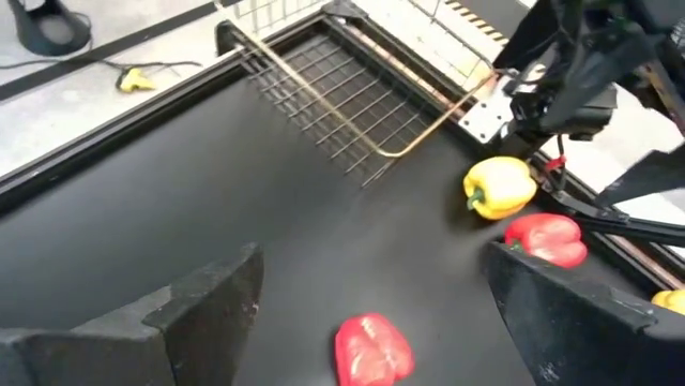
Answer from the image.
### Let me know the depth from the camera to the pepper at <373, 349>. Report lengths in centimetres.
31.1 centimeters

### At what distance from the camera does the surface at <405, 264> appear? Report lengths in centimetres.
41.8 centimeters

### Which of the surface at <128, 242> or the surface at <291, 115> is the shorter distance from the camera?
The surface at <128, 242>

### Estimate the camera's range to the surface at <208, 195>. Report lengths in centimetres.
40.8 centimeters

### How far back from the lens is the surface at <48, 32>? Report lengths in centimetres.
138.4 centimeters

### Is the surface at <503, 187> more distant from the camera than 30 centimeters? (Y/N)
Y

